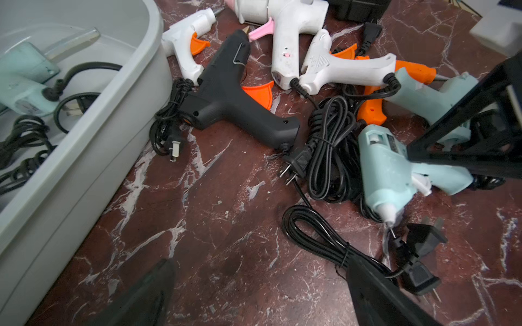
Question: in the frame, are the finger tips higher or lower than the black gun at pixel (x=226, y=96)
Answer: Lower

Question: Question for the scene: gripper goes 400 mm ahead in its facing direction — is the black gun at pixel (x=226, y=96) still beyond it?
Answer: No

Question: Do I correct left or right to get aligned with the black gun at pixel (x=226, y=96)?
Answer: Left

